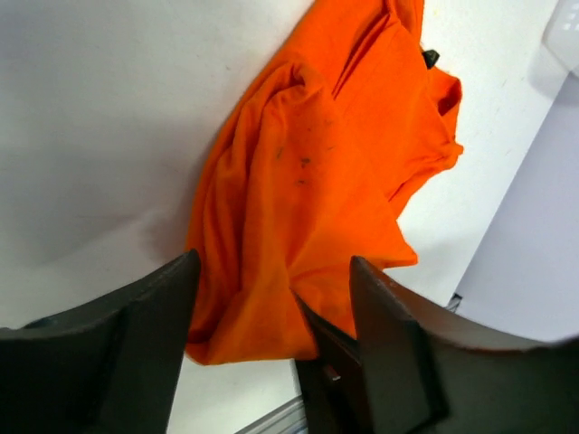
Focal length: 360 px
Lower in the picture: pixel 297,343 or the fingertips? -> pixel 297,343
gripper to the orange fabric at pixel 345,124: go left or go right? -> right
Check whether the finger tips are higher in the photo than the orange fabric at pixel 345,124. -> no
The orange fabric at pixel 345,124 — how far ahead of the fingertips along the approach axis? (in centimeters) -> 10.4
